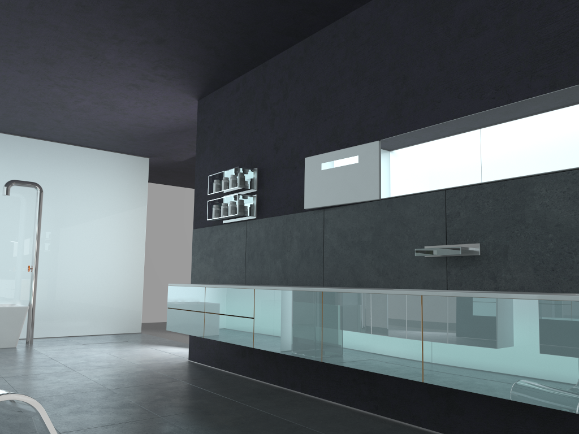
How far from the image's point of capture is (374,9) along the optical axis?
4700 mm

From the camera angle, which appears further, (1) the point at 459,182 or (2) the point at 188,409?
(2) the point at 188,409

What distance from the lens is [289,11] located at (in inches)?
195

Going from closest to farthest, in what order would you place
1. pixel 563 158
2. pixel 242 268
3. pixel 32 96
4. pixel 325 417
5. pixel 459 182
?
pixel 563 158 < pixel 459 182 < pixel 325 417 < pixel 242 268 < pixel 32 96

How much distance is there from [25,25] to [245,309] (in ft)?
12.5

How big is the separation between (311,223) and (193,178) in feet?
28.0

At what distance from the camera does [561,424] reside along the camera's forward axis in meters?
3.13

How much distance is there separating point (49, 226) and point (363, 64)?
7.38m

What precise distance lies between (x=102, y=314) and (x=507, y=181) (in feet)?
28.6

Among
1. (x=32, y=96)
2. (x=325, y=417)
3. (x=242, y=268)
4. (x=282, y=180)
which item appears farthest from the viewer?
(x=32, y=96)

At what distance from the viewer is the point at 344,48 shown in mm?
4997

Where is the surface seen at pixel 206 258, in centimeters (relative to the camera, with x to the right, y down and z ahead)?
(-113, 42, 684)

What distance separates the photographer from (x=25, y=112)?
812 centimetres

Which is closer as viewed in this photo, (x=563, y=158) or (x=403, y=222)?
(x=563, y=158)

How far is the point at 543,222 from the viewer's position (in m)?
3.29

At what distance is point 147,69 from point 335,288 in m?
4.18

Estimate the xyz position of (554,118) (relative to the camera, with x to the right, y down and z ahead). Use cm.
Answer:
(173, -71, 327)

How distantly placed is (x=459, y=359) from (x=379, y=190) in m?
1.90

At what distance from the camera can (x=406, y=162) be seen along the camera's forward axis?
4211 mm

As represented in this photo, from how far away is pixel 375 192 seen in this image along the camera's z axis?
14.6ft

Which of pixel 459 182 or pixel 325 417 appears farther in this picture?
pixel 325 417

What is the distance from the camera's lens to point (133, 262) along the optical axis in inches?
417

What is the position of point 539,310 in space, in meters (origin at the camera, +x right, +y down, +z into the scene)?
(1.27, 0.42, 2.56)
